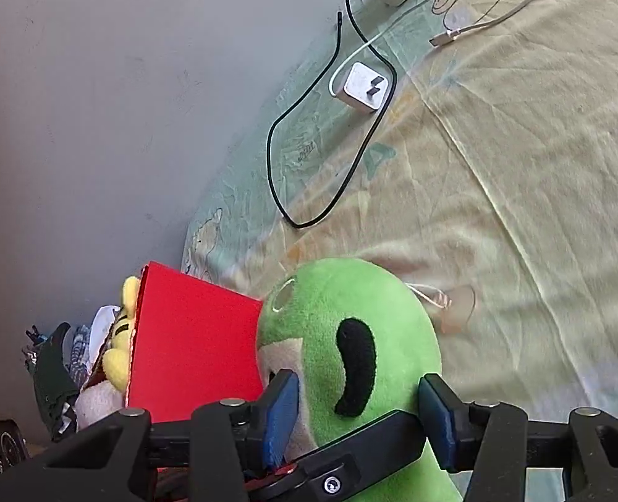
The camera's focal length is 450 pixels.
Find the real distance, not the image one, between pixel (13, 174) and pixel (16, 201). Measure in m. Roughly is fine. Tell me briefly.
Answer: The vector from pixel (13, 174) to pixel (16, 201) has a length of 0.07 m.
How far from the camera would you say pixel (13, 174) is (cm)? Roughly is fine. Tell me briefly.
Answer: The camera sees pixel (13, 174) at a depth of 75 cm.
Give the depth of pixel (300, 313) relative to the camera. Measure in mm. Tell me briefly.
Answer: The depth of pixel (300, 313) is 143 mm.
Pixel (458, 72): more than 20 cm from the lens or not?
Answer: yes
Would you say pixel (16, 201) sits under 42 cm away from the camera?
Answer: no
